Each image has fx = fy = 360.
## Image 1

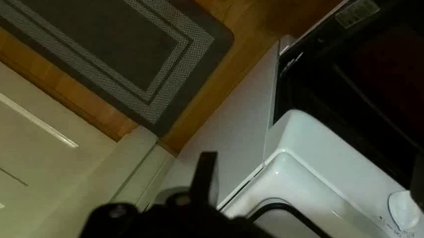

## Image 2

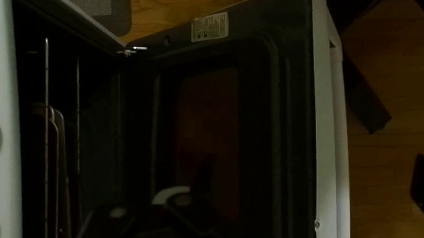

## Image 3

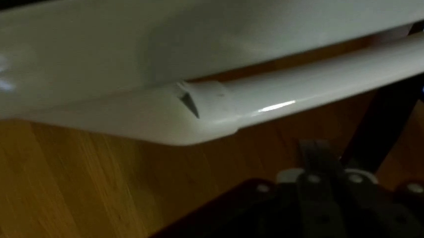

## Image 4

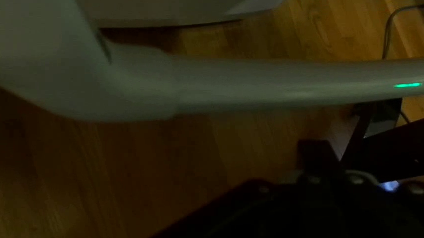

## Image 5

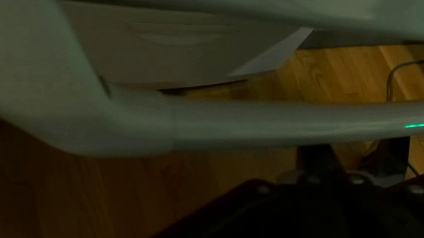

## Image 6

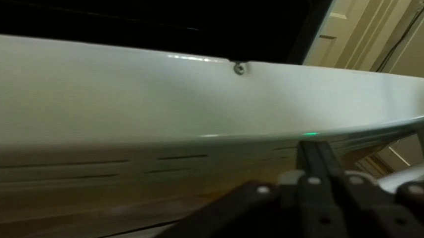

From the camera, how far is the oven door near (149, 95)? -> Around 0.18 metres.
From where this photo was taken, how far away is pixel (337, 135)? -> Around 0.23 metres.
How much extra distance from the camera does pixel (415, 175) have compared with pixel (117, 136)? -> Around 0.11 metres.
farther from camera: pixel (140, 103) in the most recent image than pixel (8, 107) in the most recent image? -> Yes.
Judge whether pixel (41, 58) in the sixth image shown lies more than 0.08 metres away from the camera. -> Yes.
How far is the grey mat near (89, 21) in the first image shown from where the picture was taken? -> Around 1.26 metres.
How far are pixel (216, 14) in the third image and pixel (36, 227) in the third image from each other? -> Around 0.76 metres.
